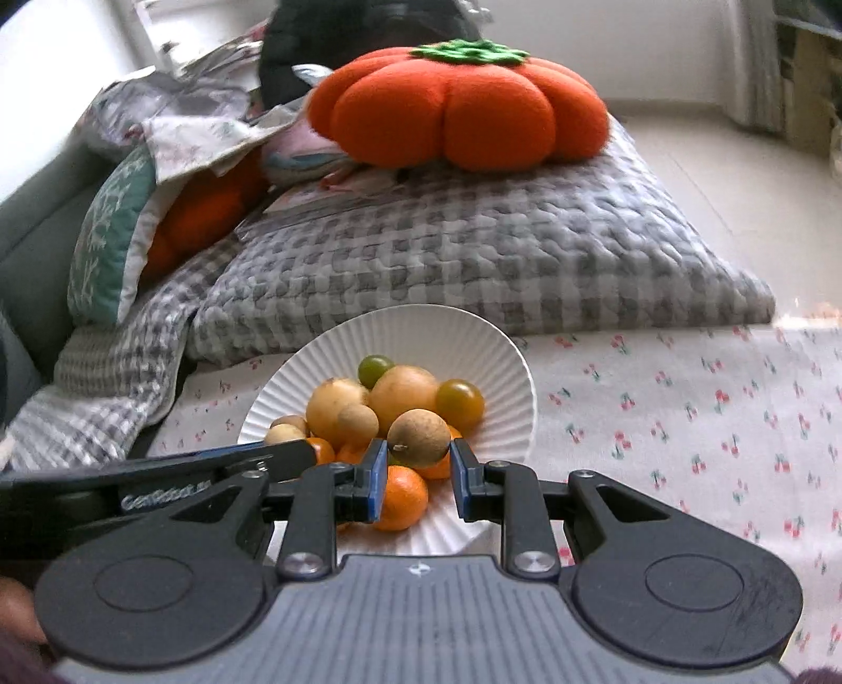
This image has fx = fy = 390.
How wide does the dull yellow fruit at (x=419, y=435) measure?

Around 0.022 m

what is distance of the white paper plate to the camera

Around 0.280 m

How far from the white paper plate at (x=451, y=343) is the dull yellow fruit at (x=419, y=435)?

Around 0.151 m

